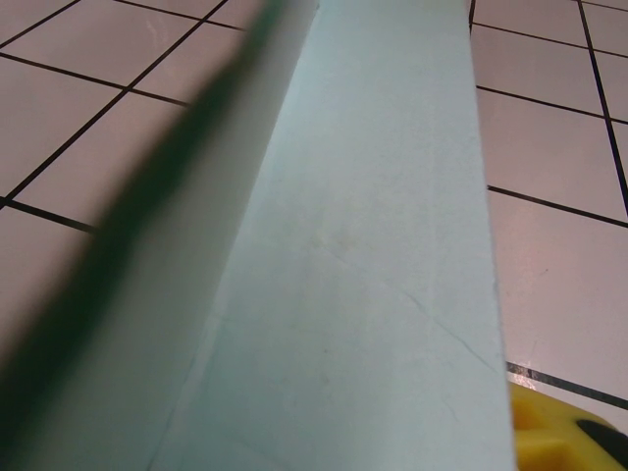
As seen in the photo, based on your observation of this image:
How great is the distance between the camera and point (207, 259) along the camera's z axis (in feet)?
0.56

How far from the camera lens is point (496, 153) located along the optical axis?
0.23 meters

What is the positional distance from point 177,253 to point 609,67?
35.2 cm

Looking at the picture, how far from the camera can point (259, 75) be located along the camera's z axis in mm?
260

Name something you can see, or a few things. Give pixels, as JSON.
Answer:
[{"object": "paper box", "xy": [392, 246]}]

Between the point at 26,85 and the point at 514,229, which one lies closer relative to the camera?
the point at 514,229

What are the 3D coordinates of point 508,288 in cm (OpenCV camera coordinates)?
(8.9, 2.3, 17.4)

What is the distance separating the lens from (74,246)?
17.1 cm

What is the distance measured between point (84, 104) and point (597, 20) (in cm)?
43.1

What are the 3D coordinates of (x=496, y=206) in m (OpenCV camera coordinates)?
(0.097, -0.017, 0.205)

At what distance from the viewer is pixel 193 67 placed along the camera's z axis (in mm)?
259

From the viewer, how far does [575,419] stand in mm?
62

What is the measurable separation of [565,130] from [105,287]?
0.922 ft

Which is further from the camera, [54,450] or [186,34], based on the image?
[186,34]

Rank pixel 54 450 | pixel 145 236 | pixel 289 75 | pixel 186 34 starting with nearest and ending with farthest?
pixel 54 450, pixel 145 236, pixel 289 75, pixel 186 34

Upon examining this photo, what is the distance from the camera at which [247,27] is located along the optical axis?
29.6cm

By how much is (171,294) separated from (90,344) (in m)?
0.03

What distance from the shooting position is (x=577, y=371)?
0.505 feet
